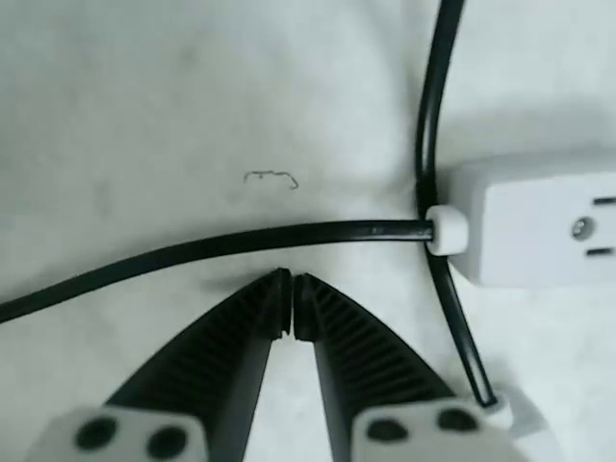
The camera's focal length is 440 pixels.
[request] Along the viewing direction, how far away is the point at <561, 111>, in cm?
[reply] Looks like 11.3 cm.
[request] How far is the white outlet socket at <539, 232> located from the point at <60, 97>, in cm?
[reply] Roughly 11.6 cm.
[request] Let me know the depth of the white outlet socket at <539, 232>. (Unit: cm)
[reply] 10.0 cm.
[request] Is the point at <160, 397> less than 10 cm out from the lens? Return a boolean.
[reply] True
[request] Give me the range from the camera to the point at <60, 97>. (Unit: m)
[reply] The point at <60, 97> sits about 0.104 m away.
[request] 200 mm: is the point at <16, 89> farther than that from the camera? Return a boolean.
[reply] False
